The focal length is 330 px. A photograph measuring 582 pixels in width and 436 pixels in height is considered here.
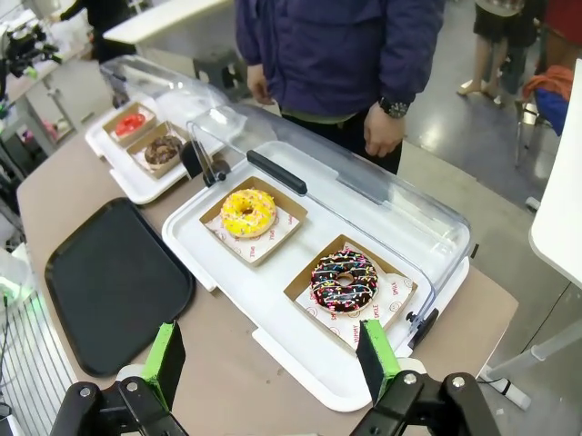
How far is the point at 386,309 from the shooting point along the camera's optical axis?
16.98 inches

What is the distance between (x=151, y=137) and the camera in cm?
75.7

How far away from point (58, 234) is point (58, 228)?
0.022 m

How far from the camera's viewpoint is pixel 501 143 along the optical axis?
169.1 cm

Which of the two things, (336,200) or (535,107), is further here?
(535,107)

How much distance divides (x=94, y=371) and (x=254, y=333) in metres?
0.301

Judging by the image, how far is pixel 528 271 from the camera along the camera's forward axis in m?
1.220

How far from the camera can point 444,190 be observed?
1.563 metres

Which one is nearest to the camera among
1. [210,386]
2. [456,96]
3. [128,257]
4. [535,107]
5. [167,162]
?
[210,386]

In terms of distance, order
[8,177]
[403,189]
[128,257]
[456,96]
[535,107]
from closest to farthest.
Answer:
[403,189] < [128,257] < [8,177] < [535,107] < [456,96]

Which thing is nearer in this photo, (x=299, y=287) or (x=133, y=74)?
(x=299, y=287)

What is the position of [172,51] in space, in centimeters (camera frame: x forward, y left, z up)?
(255.6, 107.7, 156.7)

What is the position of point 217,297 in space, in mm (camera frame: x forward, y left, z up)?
(504, 117, -116)

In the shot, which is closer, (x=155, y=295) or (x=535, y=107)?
(x=155, y=295)

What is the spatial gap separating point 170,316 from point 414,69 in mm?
574

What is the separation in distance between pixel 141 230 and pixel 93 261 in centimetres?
12.8

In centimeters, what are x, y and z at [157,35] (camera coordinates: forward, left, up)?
(116.9, 57.4, 81.0)

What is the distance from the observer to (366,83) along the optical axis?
62.8cm

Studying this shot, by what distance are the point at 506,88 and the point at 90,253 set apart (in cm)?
273.3

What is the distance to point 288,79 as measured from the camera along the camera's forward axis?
0.671 m

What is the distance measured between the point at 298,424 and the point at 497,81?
8.540 feet

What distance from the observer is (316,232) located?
1.761 ft

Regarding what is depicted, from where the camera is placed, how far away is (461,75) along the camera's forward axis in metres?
2.158
